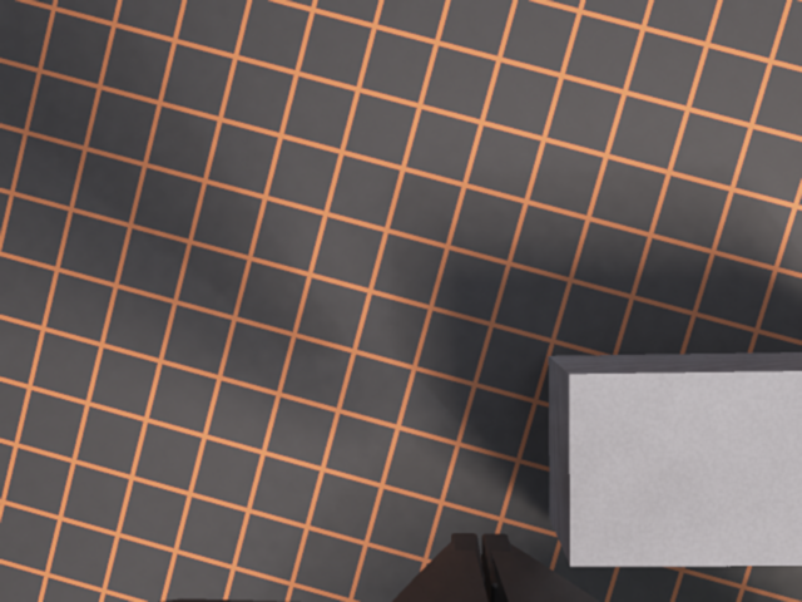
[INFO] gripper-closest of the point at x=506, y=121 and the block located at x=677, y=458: block located at x=677, y=458
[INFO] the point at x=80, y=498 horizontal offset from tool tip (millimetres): 89 left
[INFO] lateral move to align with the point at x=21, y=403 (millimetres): 102 left
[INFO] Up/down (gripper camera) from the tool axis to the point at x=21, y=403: up
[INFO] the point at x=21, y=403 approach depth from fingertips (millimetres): 24
